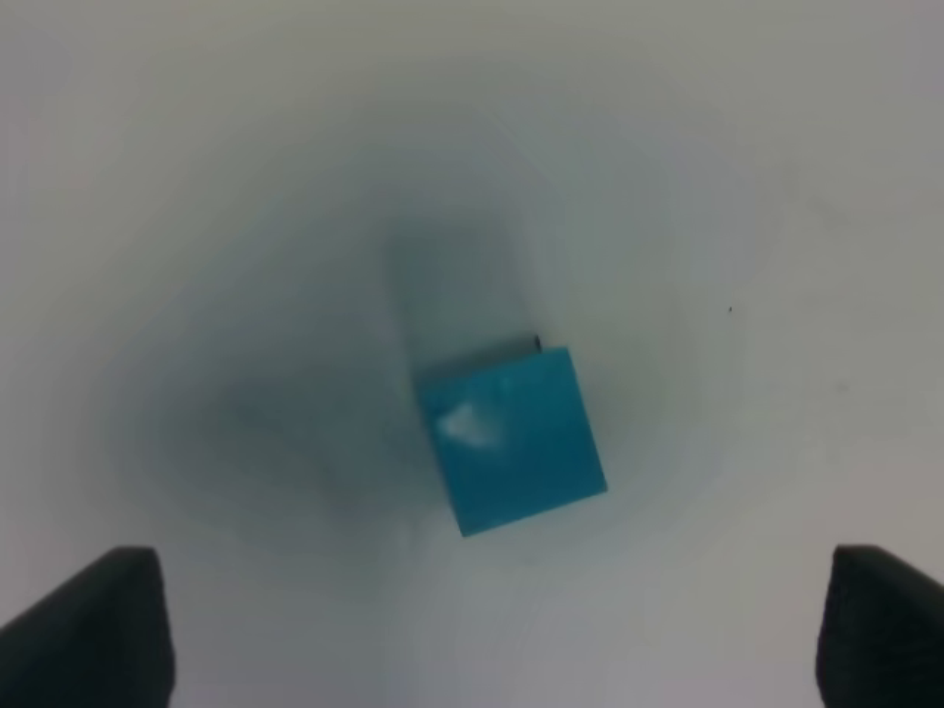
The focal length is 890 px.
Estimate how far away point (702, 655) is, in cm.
27.7
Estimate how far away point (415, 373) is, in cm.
26.8
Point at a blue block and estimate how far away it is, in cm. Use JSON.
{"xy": [509, 427], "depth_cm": 23.0}
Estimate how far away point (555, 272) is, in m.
0.271
